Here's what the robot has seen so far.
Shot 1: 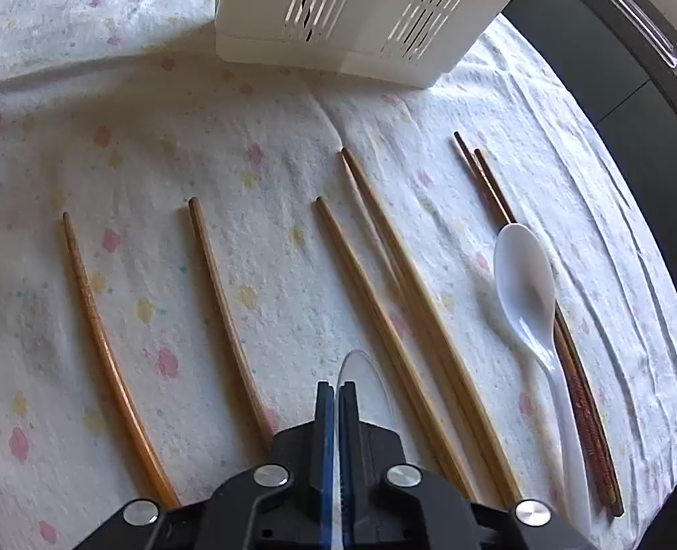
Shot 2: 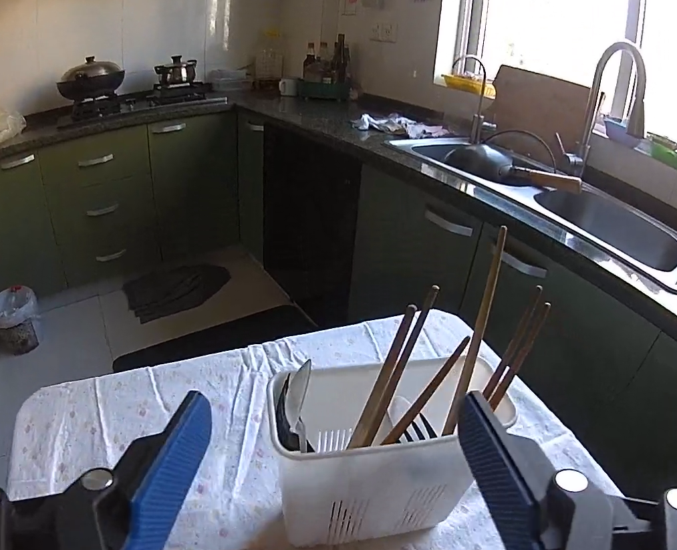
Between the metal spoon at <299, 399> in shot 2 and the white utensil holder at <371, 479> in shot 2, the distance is 2.6 in.
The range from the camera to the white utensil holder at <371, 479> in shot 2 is 8.6 in.
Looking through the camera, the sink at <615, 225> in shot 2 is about 35.1 in away.
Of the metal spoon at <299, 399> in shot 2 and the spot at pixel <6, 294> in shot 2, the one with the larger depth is the spot at pixel <6, 294> in shot 2.
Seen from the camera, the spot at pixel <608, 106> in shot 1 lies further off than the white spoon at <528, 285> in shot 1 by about 12.8 in.
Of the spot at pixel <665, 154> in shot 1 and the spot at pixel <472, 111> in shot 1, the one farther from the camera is the spot at pixel <665, 154> in shot 1.
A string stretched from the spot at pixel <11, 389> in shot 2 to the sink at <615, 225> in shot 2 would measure 80.9 in.
